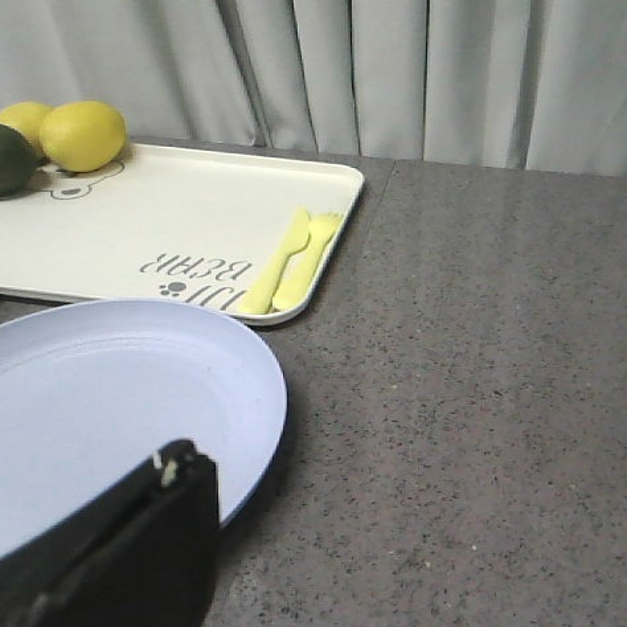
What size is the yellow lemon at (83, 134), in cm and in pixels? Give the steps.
Real size ≈ 6.7 cm
Edge pixels: (83, 101), (83, 171)
Apparent size = 171 - 101 = 70 px
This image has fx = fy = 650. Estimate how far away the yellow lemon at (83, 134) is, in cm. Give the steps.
Distance from the camera = focal length · real size / apparent size = 650 · 6.7 / 70 = 62.2 cm
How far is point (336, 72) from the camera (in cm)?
67.6
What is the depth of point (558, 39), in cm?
62.0
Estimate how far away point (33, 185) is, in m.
0.63
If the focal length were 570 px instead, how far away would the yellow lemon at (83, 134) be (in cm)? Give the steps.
Distance from the camera = focal length · real size / apparent size = 570 · 6.7 / 70 = 54.6 cm
